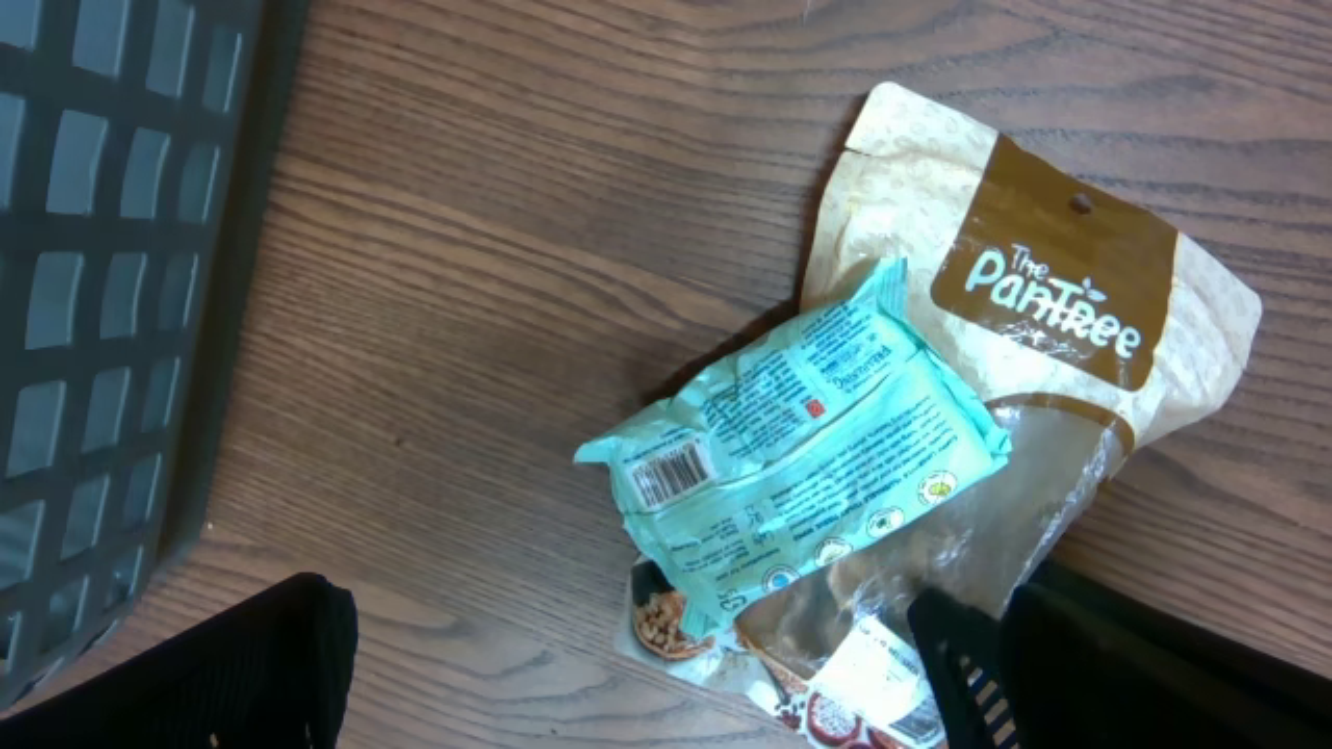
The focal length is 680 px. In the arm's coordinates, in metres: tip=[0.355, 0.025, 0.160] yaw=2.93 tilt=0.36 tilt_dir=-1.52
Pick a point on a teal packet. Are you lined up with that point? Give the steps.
Teal packet: at (825, 433)
Spot straight below the gripper: (703, 432)
Gap right in the picture ≈ 0.038 m
Gap up in the picture ≈ 0.003 m
Picture right, in the arm's axes = (cos(yaw), sin(yaw)) = (cos(2.93), sin(2.93)) = (-0.978, 0.210)
Picture up, in the arm's axes = (-sin(yaw), cos(yaw)) = (-0.210, -0.978)
Move = gap right · picture right + gap up · picture up = 0.038 · (-0.978, 0.210) + 0.003 · (-0.210, -0.978) = (-0.038, 0.005) m
Target = tip + move = (0.355, 0.025) + (-0.038, 0.005) = (0.317, 0.030) m
Distance to move = √((-0.038)² + 0.005²) = 0.038 m
Lined up (within 0.02 m)? 0.038 ≥ 0.02, so no
